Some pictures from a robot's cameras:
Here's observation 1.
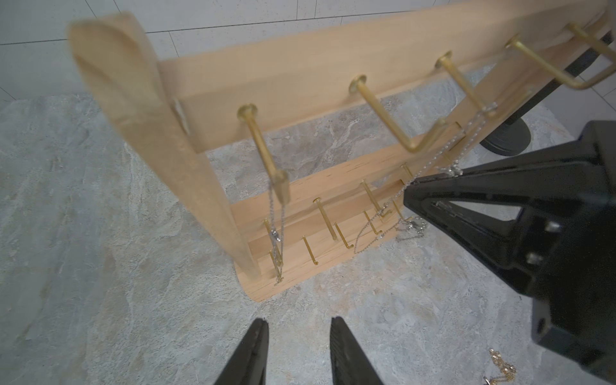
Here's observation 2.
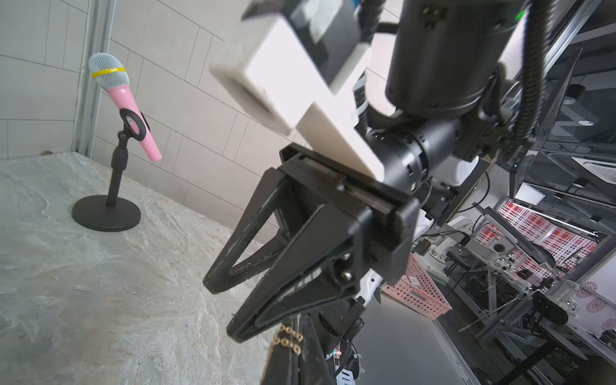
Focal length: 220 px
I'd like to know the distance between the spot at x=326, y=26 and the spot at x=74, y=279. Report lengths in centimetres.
Roughly 46.6 cm.
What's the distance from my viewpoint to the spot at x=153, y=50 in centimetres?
54.2 cm.
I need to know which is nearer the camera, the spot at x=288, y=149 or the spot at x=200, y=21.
The spot at x=288, y=149 is closer.
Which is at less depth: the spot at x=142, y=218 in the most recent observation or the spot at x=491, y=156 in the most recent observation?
Going with the spot at x=491, y=156 in the most recent observation.
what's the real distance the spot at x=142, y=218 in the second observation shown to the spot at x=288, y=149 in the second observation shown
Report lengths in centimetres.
Looks like 50.2 cm.
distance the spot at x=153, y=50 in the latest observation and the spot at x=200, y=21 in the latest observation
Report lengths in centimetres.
Looks like 14.0 cm.
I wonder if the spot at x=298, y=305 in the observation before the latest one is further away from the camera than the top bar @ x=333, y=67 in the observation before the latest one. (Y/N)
Y
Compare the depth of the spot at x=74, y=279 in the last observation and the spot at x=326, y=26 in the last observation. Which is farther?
Farther: the spot at x=74, y=279 in the last observation
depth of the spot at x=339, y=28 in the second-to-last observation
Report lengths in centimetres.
Depth: 6.8 cm.
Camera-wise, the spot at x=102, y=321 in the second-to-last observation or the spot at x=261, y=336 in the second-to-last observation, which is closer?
The spot at x=261, y=336 in the second-to-last observation.
